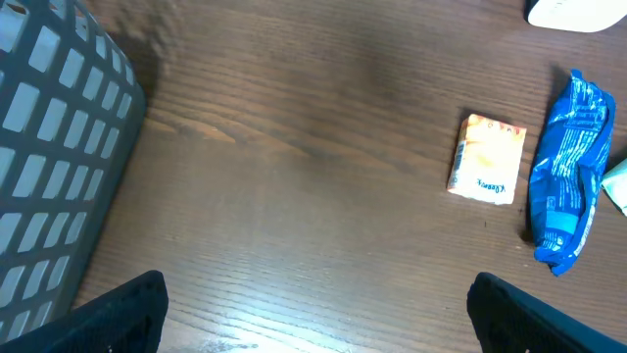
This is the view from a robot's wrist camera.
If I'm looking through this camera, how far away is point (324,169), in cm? 32.0 cm
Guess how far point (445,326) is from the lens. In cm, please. 29.8 cm
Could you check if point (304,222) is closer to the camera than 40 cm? Yes
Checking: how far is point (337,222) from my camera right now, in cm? 31.3 cm
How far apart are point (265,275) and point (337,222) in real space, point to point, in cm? 8.6 cm
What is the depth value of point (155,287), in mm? 95 mm
